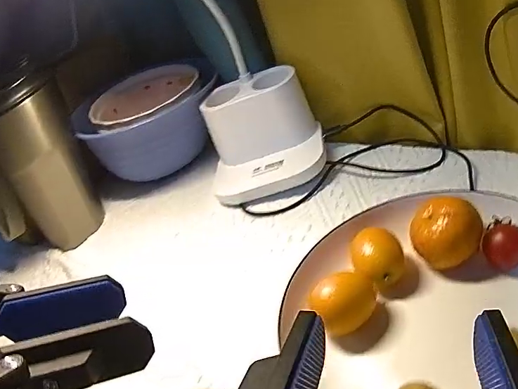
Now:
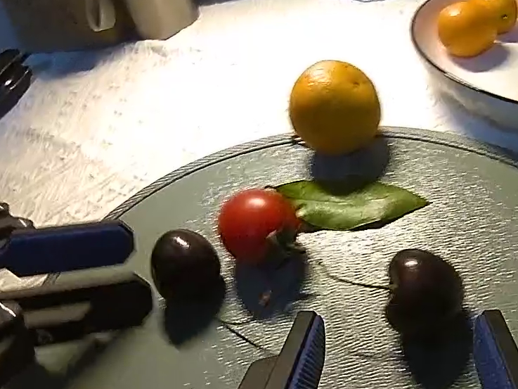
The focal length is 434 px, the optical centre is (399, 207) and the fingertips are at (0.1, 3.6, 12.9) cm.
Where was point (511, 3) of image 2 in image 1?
[396, 255]
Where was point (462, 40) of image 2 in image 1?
[336, 324]
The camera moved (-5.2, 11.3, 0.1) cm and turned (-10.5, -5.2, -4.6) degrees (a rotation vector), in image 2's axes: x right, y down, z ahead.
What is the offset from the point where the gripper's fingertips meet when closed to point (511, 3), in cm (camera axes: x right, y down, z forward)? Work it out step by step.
In image 1: (396, 255)
Lens distortion: too large to triangulate
Depth by eye ≈ 24.8 cm
Right of the camera ≈ 7.1 cm
Down from the camera ≈ -13.0 cm
From the fingertips = (right, down, depth) - fingertips = (7.1, -13.0, 24.8) - (0.1, 3.6, 12.9) = (7.0, -16.6, 11.9) cm
Between the fingers? no
